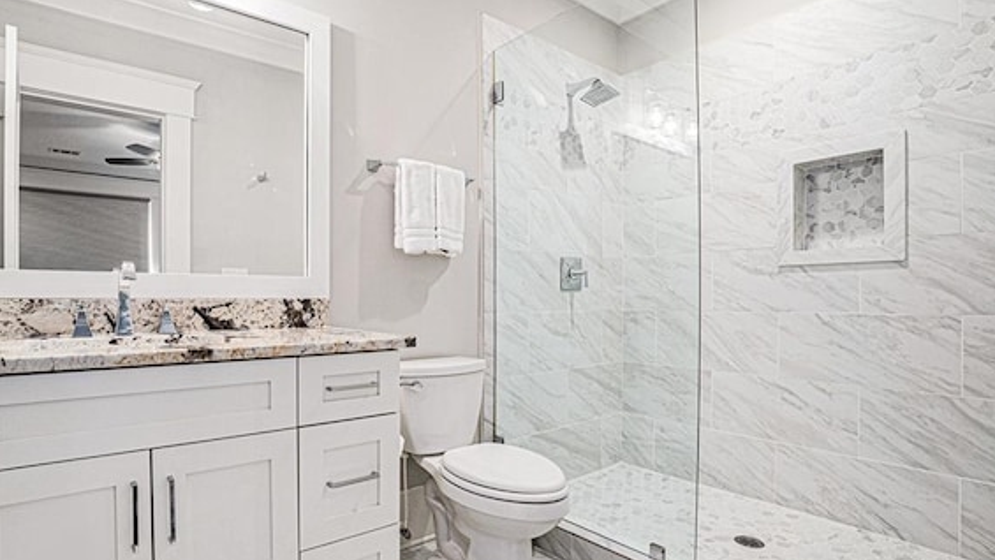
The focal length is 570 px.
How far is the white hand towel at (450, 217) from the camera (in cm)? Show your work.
Endpoints: (450, 167), (450, 257)
Physical size ≈ 35.2 cm
Size in the image = 257 − 167 = 90 px
Distance from the camera = focal length × physical size ÷ size in the image = 570 × 35.2 ÷ 90 = 222.9 cm
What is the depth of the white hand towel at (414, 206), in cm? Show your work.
Endpoints: (415, 160), (414, 254)
Physical size ≈ 35.4 cm
Size in the image = √((415 − 414)² + (254 − 160)²) = 94 px
Distance from the camera = focal length × physical size ÷ size in the image = 570 × 35.4 ÷ 94 = 214.7 cm
